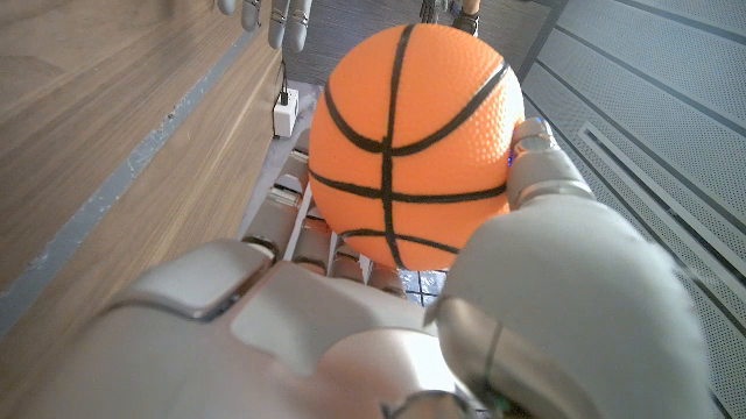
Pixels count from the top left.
required jaw opening for the ball @ (417, 115) = 7.7 centimetres
the ball @ (417, 115) range from camera = 8.8 centimetres
